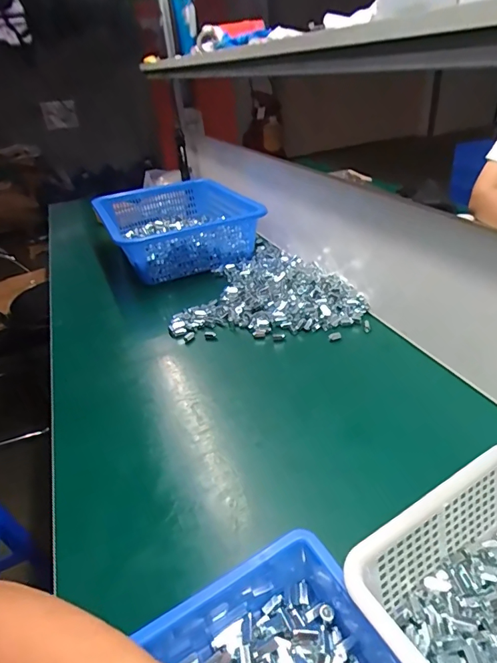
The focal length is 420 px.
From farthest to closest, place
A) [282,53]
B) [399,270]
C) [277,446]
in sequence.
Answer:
[399,270]
[282,53]
[277,446]

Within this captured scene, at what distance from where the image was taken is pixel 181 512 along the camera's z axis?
1.553 feet

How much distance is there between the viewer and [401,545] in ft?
1.168

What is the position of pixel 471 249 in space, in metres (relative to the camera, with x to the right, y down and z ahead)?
(0.305, -0.112, 0.577)

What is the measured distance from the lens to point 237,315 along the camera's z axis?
0.802 meters

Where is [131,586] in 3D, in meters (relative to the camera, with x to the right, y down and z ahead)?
(-0.116, 0.252, 0.418)

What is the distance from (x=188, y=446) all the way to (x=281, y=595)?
220 millimetres

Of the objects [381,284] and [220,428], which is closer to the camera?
[220,428]

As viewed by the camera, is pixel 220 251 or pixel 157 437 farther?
pixel 220 251

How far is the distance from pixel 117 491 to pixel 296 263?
611 millimetres

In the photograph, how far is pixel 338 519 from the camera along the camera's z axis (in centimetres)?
48.1

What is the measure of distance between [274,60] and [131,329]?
521mm

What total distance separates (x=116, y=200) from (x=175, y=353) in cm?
70.3

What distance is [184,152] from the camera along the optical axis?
1.474m

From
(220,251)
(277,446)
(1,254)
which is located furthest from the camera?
(1,254)

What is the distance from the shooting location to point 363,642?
1.122 ft

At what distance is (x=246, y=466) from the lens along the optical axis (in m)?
0.522

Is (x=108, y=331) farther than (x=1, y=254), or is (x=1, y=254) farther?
(x=1, y=254)

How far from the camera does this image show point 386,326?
75.2 cm

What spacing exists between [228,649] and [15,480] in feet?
4.924

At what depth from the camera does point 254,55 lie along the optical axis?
0.702 metres

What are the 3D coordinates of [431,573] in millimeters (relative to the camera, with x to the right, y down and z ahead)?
(165, 218, 380)

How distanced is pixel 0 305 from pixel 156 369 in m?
1.164
